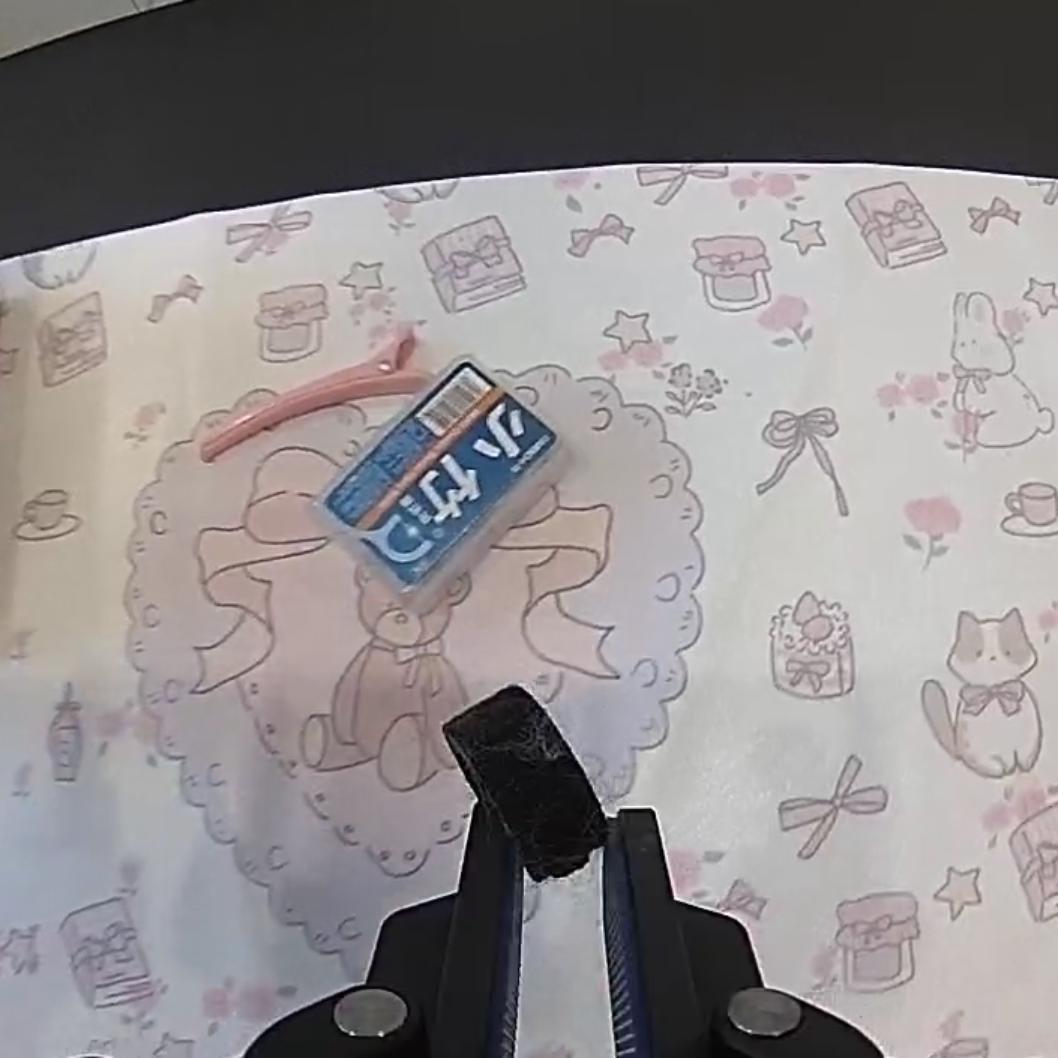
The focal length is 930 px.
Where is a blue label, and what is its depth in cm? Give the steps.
Position in the image: (450, 486)
Edge pixels: (368, 551), (515, 397)
Size in pixels = sqrt((515 - 368)^2 + (551 - 397)^2) = 213 px
Real size ≈ 7.4 cm
Distance = focal length * real size / size in pixels = 930 * 7.4 / 213 = 32.3 cm
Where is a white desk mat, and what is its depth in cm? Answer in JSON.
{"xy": [848, 608], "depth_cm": 32.7}
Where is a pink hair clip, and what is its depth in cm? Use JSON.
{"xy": [308, 405], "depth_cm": 35.2}
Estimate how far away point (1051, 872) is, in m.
0.300
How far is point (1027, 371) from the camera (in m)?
0.342
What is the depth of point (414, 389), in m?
0.348
